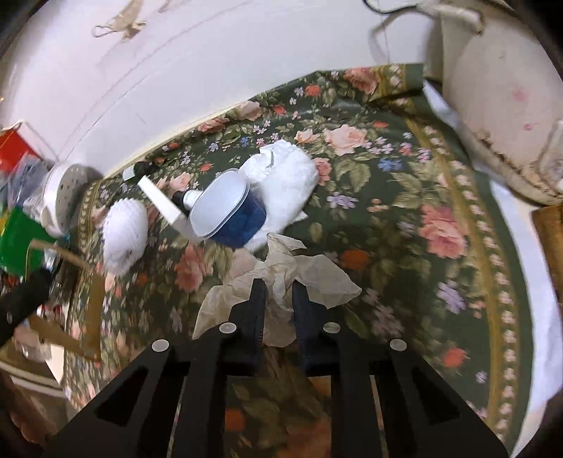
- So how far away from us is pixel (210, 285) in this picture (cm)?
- Pixel (210, 285) sits about 20.7 centimeters away.
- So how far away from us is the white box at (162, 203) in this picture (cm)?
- The white box at (162, 203) sits about 22.5 centimeters away.
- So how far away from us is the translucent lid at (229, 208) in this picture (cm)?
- The translucent lid at (229, 208) sits about 17.9 centimeters away.
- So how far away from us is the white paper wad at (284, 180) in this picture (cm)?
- The white paper wad at (284, 180) sits about 19.6 centimeters away.
